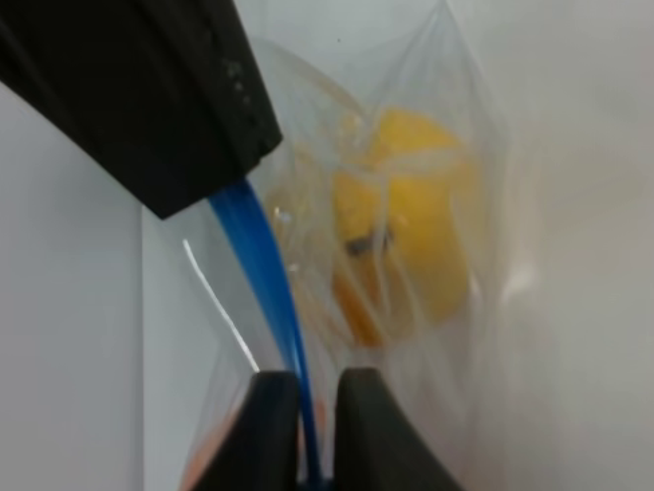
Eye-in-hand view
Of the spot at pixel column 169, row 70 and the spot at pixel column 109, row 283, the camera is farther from the spot at pixel column 109, row 283.
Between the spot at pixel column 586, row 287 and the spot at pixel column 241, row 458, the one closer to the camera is the spot at pixel column 241, row 458.
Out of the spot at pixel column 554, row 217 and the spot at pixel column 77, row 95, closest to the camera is the spot at pixel column 77, row 95.
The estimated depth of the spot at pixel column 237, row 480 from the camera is 0.089 metres.
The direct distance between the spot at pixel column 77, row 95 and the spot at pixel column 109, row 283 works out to 0.279 metres.
